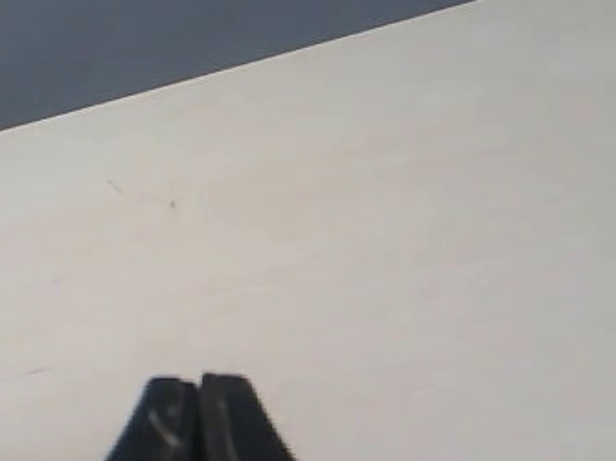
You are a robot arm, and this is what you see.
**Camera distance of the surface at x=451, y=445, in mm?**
Depth: 327 mm.

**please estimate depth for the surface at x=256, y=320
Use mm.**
Roughly 401 mm.

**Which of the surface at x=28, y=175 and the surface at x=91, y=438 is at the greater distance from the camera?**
That would be the surface at x=28, y=175.

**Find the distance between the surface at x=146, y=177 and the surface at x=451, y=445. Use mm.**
It comes to 266 mm.

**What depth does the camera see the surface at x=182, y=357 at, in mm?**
391 mm.

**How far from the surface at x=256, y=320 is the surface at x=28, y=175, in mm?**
Roughly 234 mm in a straight line.

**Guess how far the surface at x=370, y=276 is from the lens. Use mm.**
Approximately 409 mm.

